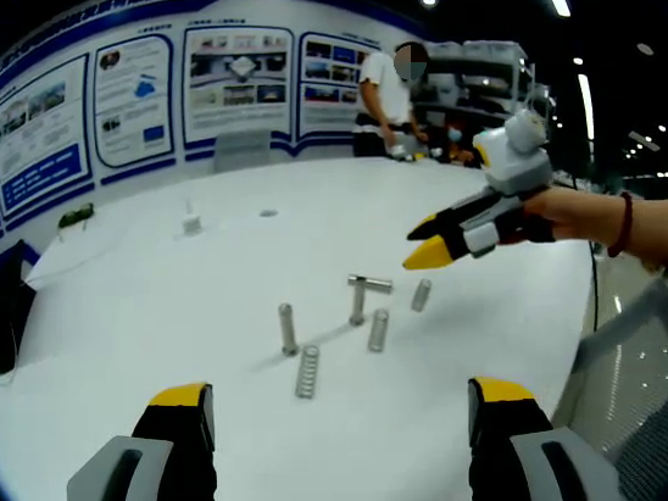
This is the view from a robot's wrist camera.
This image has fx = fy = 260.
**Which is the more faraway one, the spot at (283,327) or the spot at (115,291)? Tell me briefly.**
The spot at (115,291).

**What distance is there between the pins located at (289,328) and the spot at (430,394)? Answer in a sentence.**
I'd say 14.3cm.

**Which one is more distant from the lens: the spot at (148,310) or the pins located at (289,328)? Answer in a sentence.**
My answer is the spot at (148,310).

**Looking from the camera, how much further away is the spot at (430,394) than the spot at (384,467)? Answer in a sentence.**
My estimate is 5.8cm.

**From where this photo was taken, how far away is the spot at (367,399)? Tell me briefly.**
Depth: 19.5cm.

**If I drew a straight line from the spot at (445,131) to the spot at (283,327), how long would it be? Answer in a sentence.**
It's about 217.3cm.

